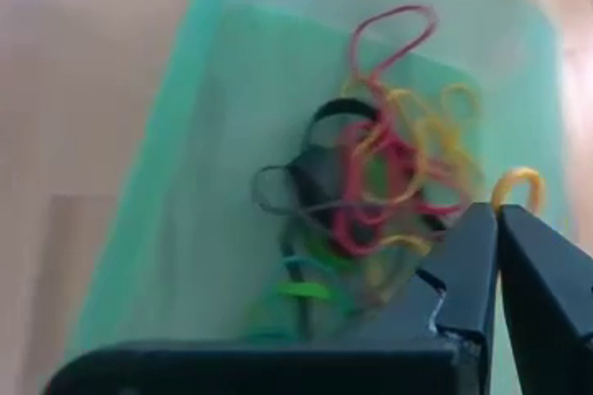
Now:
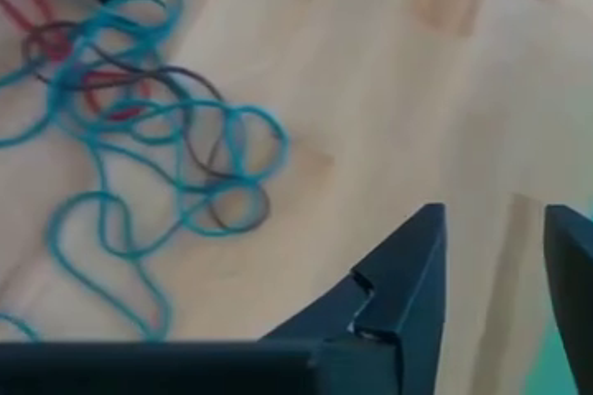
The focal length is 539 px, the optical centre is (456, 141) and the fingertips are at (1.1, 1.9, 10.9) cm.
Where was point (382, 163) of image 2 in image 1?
out of view
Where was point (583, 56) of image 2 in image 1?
[132, 9]
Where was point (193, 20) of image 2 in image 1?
out of view
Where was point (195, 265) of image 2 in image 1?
out of view
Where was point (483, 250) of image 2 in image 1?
[14, 273]
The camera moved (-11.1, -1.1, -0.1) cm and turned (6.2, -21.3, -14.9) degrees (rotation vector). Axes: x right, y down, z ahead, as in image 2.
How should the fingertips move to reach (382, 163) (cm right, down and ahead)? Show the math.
Match in image 1: out of view, so can't triangulate
Depth ≈ 25.7 cm
Right of the camera = (x - centre x) × depth / focal length = (382 - 456) × 25.7 / 539 = -3.5 cm
Down from the camera = (y - centre y) × depth / focal length = (163 - 141) × 25.7 / 539 = 1.0 cm
From the fingertips = (right, down, depth) - fingertips = (-3.5, 1.0, 25.7) - (1.1, 1.9, 10.9) = (-4.6, -0.9, 14.8) cm
Is that point where the fingertips would close? no
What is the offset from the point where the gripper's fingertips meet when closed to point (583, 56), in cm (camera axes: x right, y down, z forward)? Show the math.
Match in image 1: (132, 9)
Lens distortion: small
Corrected for the turn = (132, 9) rotated by (-6.2, 21.3, 14.9) degrees = (396, 38)
Shift in x = 396 - 583 = -187 px
Pixels from centre = 396 - 456 = -60 px
Depth = (focal length × move right - pixels from centre × move ahead) / shift = (539 × (-11.1) - (-60) × (-0.1)) / (-187) = (-5982.9 - 6) / (-187) = -5988.9 / (-187) = 32.0 cm
Right of the camera = (x - centre x) × depth / focal length = (583 - 456) × 32.0 / 539 = 7.5 cm
Down from the camera = (y - centre y) × depth / focal length = (56 - 141) × 32.0 / 539 = -5.0 cm
From the fingertips = (right, down, depth) - fingertips = (7.5, -5.0, 32.0) - (1.1, 1.9, 10.9) = (6.4, -6.9, 21.1) cm
Is that point where the fingertips would close? no
